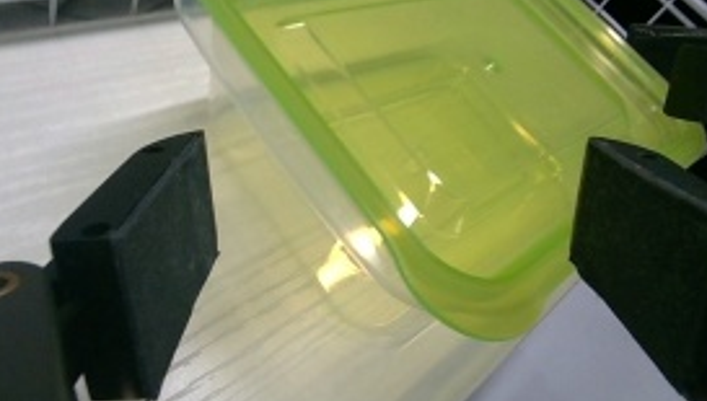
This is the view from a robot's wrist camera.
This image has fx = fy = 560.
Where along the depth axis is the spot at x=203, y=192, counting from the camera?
Roughly 11.6 centimetres.

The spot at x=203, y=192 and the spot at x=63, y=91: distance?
It's about 32.8 centimetres.

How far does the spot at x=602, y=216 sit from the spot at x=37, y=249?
Best guess: 30.5 centimetres.

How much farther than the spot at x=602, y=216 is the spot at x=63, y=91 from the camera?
27.1 centimetres.

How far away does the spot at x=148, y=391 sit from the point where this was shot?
Depth: 8.4 centimetres.

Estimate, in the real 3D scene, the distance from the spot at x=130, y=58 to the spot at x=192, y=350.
Roughly 24.1 centimetres.

